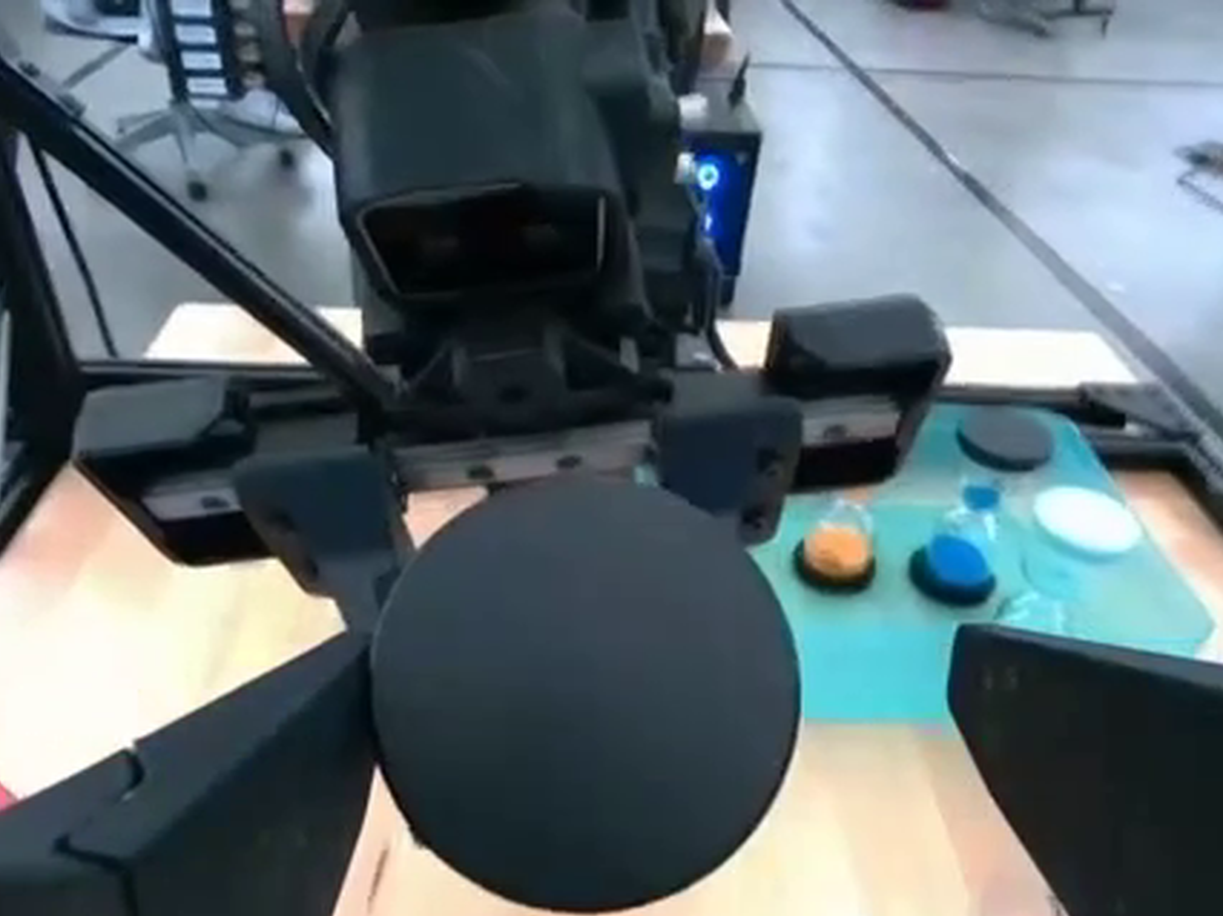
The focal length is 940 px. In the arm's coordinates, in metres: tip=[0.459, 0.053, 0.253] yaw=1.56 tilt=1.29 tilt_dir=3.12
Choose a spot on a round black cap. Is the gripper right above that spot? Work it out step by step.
Round black cap: at (587, 673)
Where the gripper would land: (684, 669)
Offset right in the picture ≈ -0.011 m
Offset up in the picture ≈ -0.009 m
Picture right, in the arm's axes = (cos(yaw), sin(yaw)) = (cos(1.56), sin(1.56)) = (0.011, 1.000)
Picture up, in the arm's axes = (-sin(yaw), cos(yaw)) = (-1.000, 0.011)
Move = offset right × picture right + offset up × picture up = -0.011 × (0.011, 1.000) + (-0.009) × (-1.000, 0.011) = (0.009, -0.011) m
New position = tip + move = (0.459, 0.053) + (0.009, -0.011) = (0.468, 0.042) m
Distance to move = √(0.009² + (-0.011)²) = 0.014 m
Lined up (within 0.02 m)? 0.014 < 0.02, so yes
